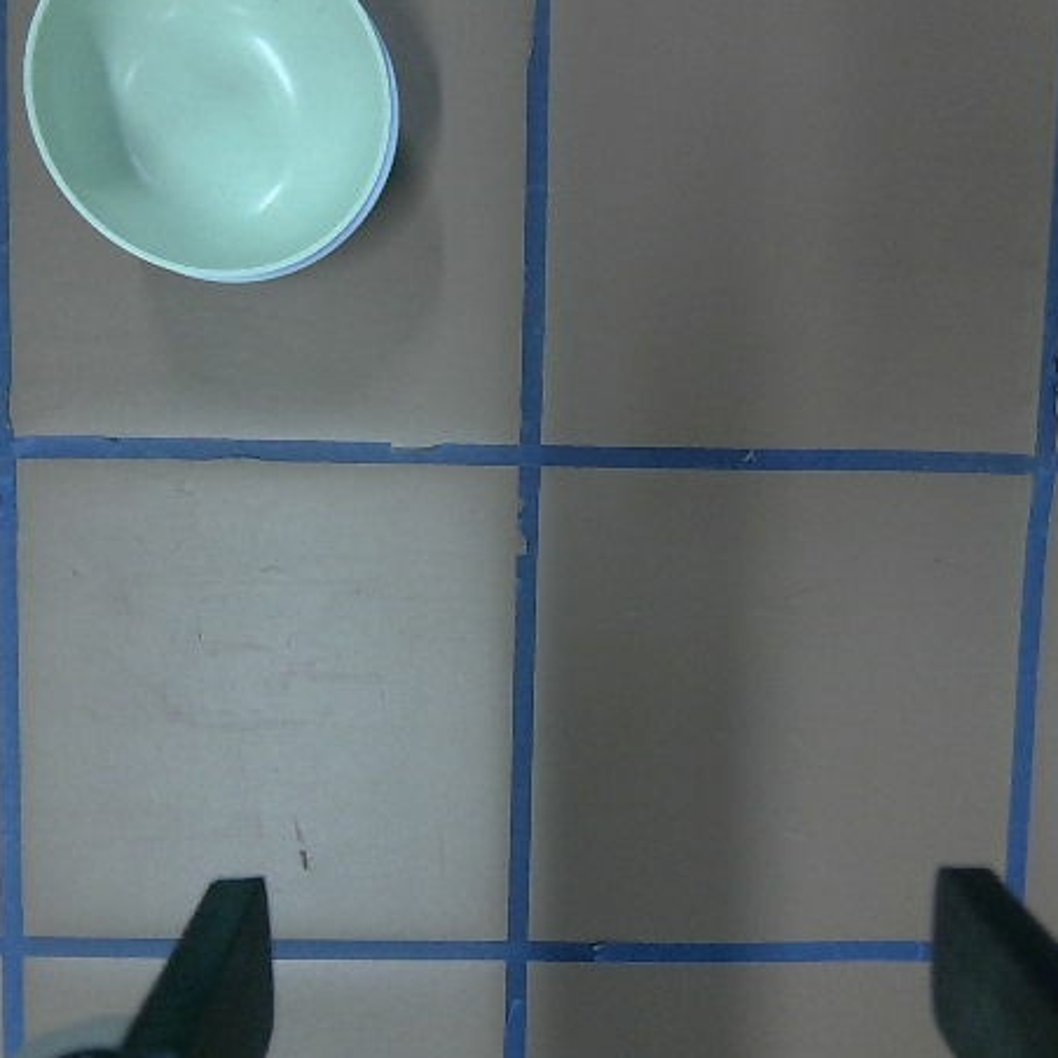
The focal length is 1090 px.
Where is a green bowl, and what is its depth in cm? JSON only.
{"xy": [207, 101], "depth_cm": 47.9}
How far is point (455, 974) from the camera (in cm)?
52.5
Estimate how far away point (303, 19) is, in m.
0.455
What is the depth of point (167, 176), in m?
0.479
